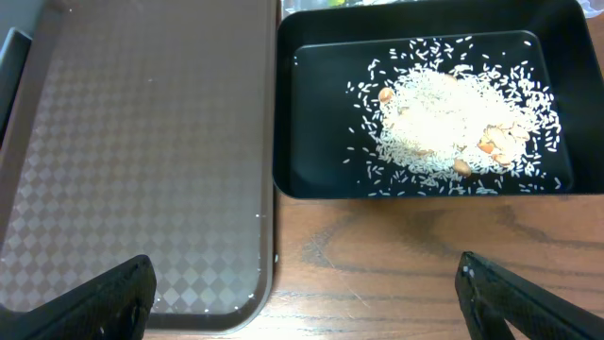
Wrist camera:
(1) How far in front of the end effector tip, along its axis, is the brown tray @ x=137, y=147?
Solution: About 23.3 cm
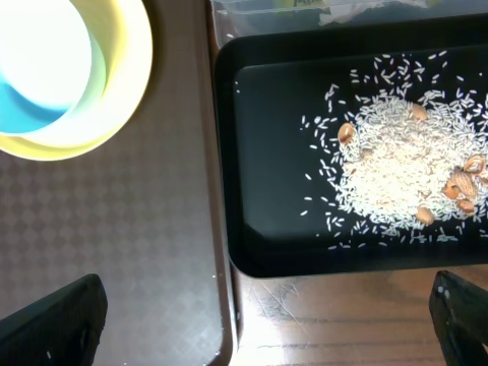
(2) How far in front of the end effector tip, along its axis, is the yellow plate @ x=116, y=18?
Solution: About 24.1 cm
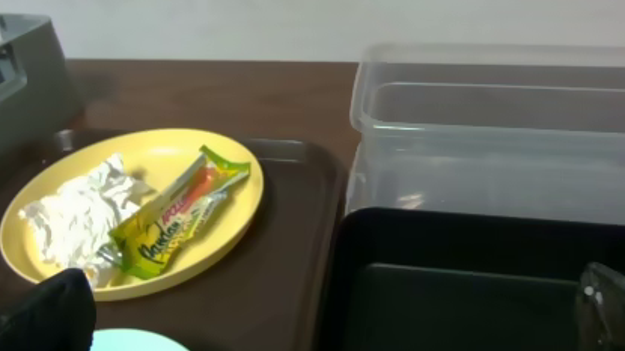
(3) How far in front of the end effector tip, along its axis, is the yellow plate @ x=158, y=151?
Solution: About 31.2 cm
